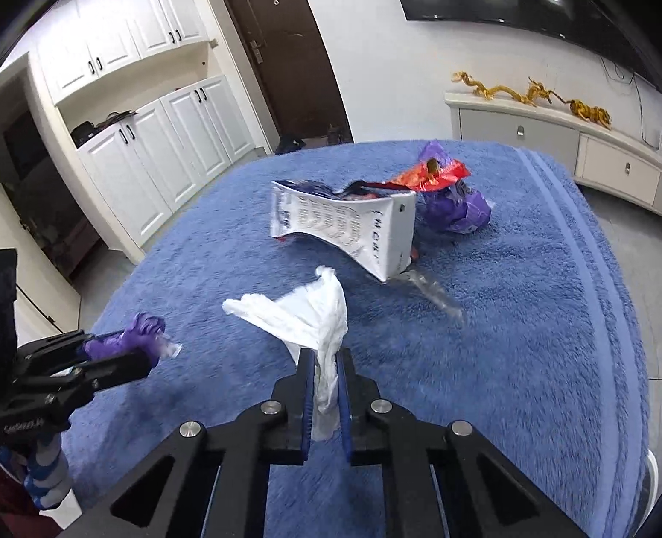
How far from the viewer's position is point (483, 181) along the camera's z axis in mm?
240

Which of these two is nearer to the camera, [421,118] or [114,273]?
[421,118]

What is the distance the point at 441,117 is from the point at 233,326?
1448 millimetres

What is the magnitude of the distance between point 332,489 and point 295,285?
0.145 m

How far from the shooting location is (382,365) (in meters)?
0.137

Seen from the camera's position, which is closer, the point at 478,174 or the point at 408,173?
the point at 408,173

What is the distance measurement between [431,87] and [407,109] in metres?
0.199

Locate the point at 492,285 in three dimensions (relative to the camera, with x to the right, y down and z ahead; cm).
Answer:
(10.8, 0.9, 15.2)

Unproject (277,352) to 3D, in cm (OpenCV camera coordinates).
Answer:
(-3.5, 5.4, 16.2)

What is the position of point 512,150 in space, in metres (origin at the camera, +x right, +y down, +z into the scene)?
(0.257, -0.173, 0.279)

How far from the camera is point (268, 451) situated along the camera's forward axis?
0.202ft

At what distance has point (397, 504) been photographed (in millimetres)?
39

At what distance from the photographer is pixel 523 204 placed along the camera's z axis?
0.200 meters

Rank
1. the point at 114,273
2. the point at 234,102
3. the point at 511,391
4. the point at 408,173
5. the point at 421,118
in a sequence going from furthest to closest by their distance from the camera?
the point at 234,102 → the point at 114,273 → the point at 421,118 → the point at 408,173 → the point at 511,391

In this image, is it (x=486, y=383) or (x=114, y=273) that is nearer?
(x=486, y=383)

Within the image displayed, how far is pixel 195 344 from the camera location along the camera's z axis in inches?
7.34

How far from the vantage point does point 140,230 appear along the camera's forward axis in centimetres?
138.4

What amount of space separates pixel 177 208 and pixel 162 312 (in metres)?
1.746

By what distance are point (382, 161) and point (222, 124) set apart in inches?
82.15

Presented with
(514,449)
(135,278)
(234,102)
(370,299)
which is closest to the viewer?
(514,449)

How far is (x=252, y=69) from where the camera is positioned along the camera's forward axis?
5.805ft

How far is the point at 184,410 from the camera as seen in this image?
144 mm

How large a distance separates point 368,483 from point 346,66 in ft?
5.249
